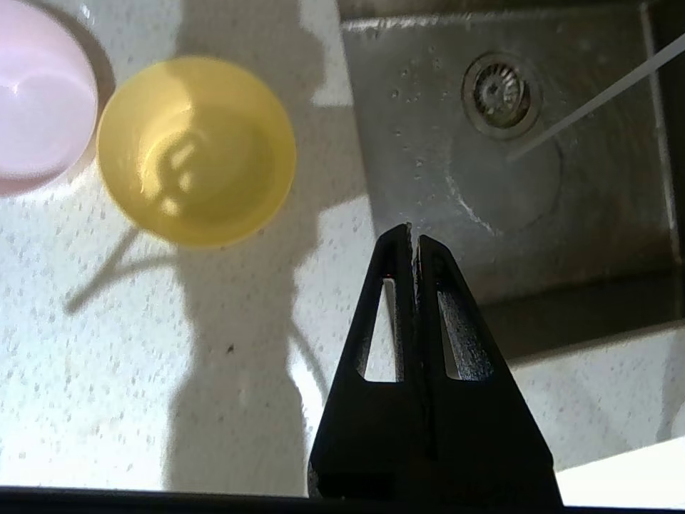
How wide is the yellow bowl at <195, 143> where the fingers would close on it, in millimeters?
120 millimeters
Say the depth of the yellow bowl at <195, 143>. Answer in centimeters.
33.2 centimeters
